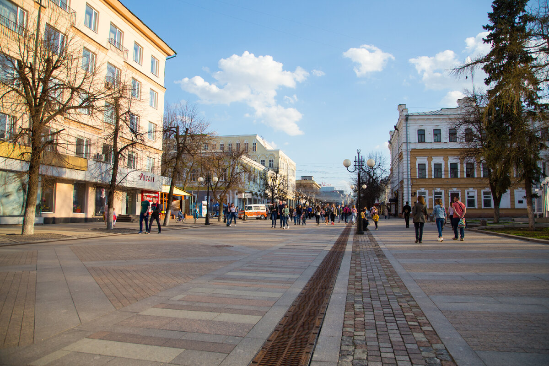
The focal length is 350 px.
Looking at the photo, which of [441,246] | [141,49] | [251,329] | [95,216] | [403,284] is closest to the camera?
[251,329]

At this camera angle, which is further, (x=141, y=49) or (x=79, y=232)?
(x=141, y=49)

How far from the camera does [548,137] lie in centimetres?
1636

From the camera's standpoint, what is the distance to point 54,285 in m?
6.05

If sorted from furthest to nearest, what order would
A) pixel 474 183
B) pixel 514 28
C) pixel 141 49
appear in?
pixel 474 183 → pixel 141 49 → pixel 514 28

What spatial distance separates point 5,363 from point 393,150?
3009 inches

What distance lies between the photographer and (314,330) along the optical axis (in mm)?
4031

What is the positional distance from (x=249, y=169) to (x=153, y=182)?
991cm

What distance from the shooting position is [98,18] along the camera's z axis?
27.0m

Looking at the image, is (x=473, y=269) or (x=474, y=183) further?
(x=474, y=183)

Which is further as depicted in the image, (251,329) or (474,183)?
(474,183)

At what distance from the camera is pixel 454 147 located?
53.1 m

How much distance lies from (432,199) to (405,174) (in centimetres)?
546

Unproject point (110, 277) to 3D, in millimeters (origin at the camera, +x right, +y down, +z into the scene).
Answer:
(-3187, 1827, 6812)

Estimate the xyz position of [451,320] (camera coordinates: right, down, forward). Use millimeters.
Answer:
(2140, 1669, 4242)

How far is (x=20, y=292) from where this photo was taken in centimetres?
550

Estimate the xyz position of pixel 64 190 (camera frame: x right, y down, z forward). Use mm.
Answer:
(-14786, 531, 24656)

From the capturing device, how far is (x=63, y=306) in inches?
190

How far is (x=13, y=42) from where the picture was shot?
19578 mm

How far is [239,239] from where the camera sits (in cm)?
1494

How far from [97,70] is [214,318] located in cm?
1509

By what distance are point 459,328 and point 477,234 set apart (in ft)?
55.0

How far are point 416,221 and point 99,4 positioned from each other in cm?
2782
